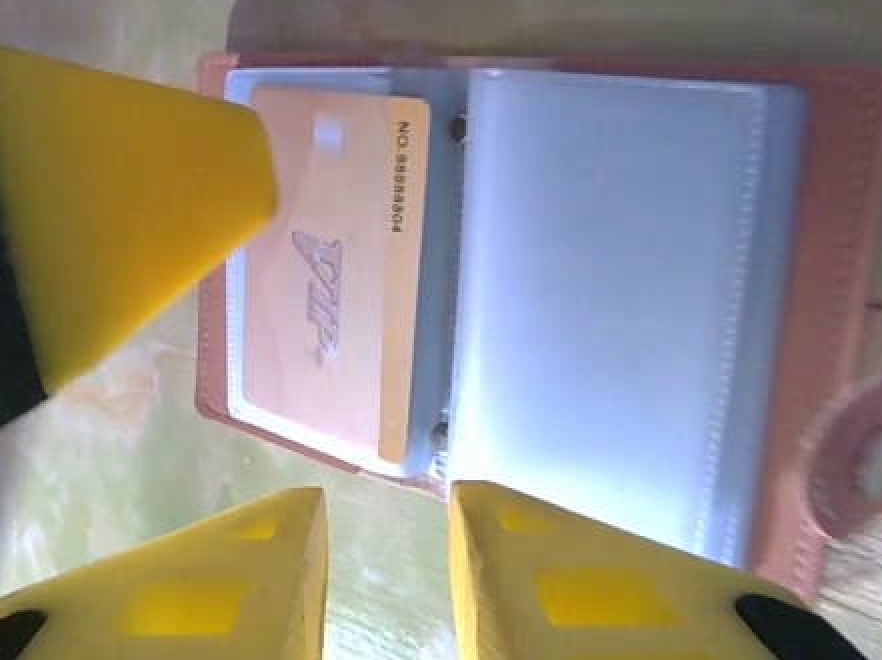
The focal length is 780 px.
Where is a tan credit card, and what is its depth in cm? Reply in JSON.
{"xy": [335, 265], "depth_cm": 18.6}
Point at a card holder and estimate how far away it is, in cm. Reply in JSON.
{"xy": [833, 471], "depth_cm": 10.1}
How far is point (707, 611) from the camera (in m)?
0.062
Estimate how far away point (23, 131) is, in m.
0.073
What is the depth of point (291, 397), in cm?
20.1
